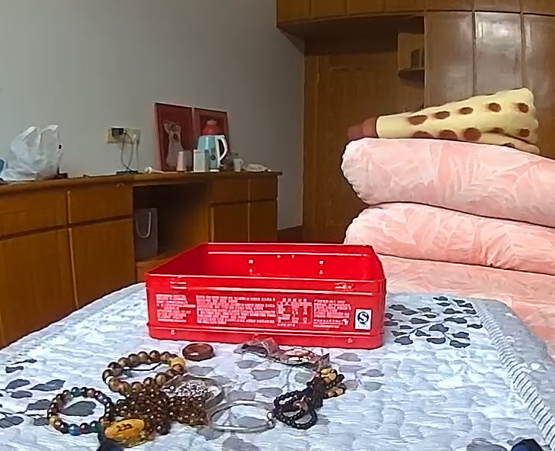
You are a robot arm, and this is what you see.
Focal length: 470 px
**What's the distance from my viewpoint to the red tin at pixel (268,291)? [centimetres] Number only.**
45.3

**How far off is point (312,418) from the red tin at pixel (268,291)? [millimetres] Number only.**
164

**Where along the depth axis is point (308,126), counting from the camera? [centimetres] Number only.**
467.5

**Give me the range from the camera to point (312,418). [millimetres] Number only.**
309

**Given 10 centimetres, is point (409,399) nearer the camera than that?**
No.

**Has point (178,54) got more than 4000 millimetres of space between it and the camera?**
No.

